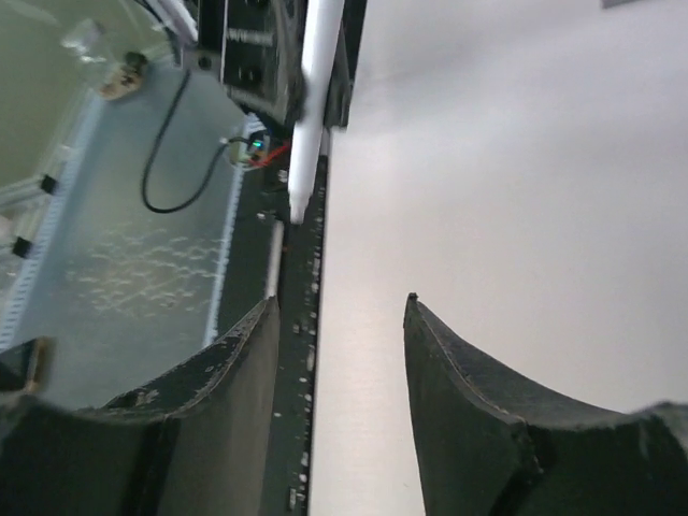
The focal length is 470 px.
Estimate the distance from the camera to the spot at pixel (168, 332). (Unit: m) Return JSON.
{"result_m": 0.520}
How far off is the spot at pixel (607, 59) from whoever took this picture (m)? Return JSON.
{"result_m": 0.465}
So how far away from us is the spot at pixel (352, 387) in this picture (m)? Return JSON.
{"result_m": 0.409}
